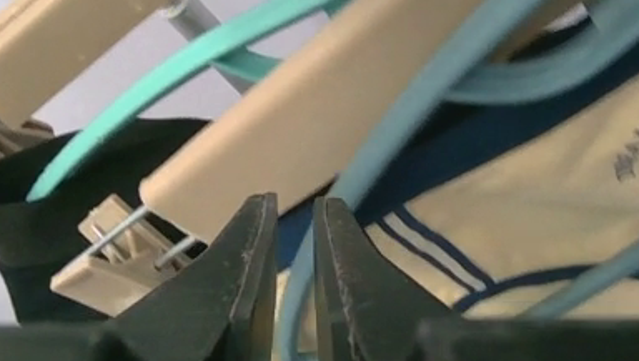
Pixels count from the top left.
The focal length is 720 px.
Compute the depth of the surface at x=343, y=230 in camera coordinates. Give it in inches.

I'd estimate 4.8 inches.

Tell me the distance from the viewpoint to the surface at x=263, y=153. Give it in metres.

0.165 metres or so.

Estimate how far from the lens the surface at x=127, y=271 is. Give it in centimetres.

Around 20.6 centimetres.

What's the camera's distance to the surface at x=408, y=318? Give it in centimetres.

I'd estimate 8.5 centimetres.

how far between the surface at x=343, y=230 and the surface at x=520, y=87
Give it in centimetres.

I get 5.7 centimetres.

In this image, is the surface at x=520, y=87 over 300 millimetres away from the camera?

no

